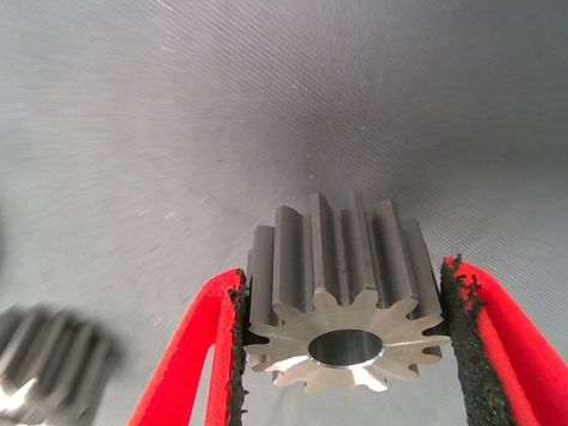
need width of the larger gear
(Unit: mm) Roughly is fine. 35
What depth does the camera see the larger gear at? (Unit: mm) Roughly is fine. 80
